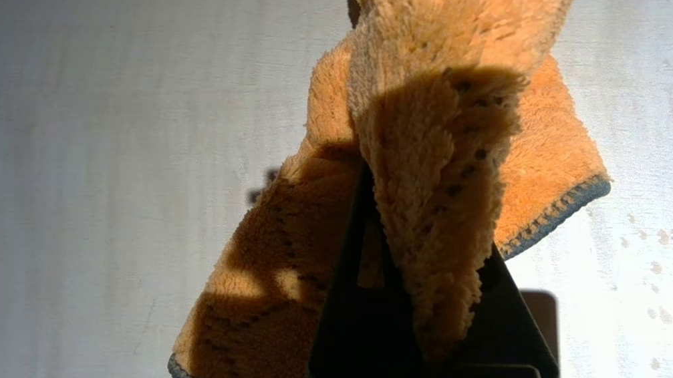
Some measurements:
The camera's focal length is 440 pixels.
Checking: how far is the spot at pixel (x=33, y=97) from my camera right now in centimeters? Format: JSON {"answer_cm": 17.2}
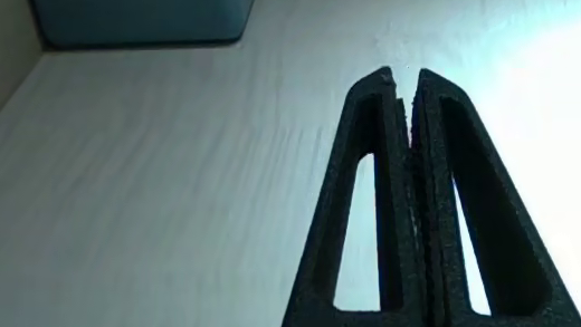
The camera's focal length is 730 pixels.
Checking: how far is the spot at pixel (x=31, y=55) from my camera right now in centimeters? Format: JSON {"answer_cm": 57.2}
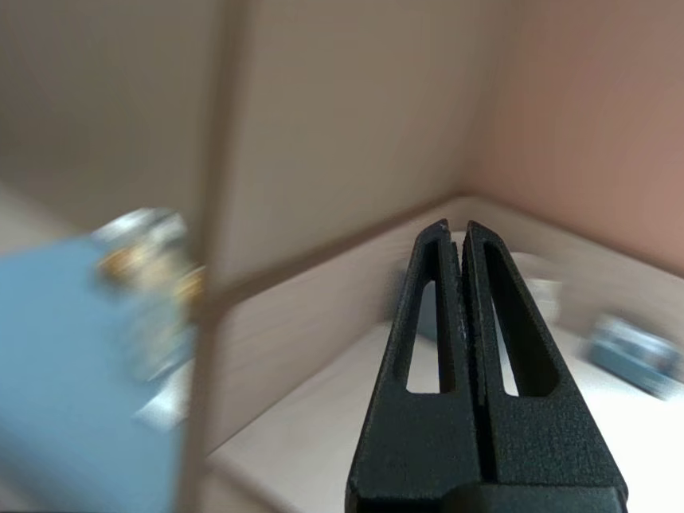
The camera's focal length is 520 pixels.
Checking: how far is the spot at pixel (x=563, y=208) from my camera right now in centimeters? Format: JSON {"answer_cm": 74.4}
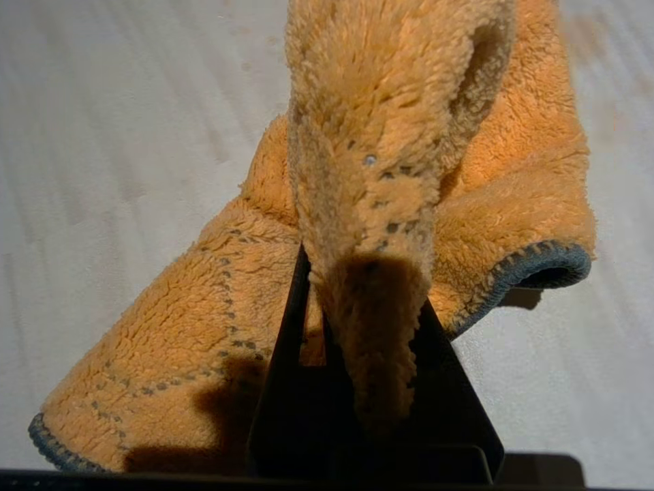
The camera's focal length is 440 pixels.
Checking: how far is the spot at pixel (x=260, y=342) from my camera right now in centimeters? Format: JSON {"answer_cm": 12.2}
